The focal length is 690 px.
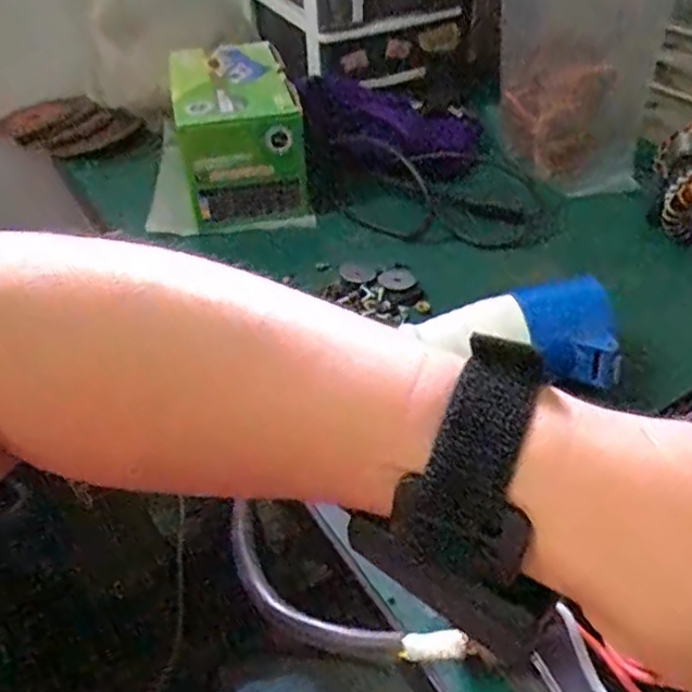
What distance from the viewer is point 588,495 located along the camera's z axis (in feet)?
0.548

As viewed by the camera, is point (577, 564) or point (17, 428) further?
point (17, 428)

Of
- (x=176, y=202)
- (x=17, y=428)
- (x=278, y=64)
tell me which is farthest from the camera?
(x=176, y=202)

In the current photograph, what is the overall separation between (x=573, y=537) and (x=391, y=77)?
26.41 inches

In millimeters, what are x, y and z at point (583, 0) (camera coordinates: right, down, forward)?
(228, -331, 658)

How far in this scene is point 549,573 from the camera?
0.174 m

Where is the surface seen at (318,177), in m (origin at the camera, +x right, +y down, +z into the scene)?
(-0.024, -0.148, 0.603)

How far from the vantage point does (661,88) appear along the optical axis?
2.158 ft

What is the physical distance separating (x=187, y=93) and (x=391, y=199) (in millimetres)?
207

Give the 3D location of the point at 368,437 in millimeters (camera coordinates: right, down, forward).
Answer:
(7, 26, 199)

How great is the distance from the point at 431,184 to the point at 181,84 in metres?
0.237

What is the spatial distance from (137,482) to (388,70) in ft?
2.068

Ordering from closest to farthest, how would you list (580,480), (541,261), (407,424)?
(580,480) < (407,424) < (541,261)

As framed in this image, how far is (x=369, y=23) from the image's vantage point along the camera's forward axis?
69.5 centimetres

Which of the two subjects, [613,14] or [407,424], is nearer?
[407,424]

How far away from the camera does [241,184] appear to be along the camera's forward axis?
0.582 meters

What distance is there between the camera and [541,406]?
0.184m

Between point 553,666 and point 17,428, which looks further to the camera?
point 553,666

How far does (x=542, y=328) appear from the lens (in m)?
0.416

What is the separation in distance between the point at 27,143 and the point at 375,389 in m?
0.638

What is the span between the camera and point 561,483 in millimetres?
168

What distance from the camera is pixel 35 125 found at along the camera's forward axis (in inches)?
27.68
